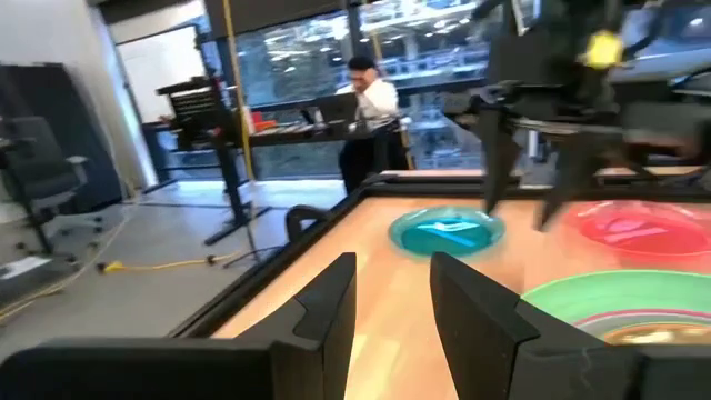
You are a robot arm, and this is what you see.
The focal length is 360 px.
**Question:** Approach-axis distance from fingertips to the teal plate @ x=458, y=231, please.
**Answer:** about 14.7 in

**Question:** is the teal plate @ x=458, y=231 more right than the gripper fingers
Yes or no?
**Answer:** yes

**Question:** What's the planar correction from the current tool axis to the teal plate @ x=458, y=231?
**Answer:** right 5.1 in, down 6.2 in

